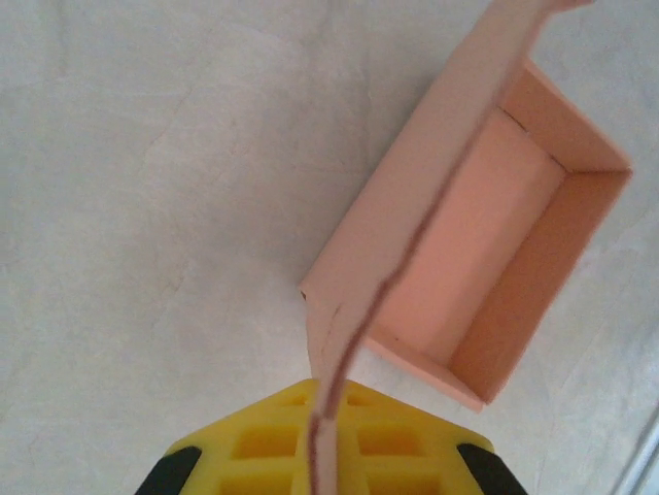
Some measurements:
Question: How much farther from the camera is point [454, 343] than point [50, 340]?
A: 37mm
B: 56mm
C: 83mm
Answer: B

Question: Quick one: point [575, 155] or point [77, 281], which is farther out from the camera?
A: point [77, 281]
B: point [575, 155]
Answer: B

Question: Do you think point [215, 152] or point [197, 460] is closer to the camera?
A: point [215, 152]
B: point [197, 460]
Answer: B

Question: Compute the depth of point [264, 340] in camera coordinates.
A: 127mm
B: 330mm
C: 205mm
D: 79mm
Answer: C

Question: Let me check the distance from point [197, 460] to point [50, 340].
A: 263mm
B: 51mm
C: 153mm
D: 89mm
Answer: C

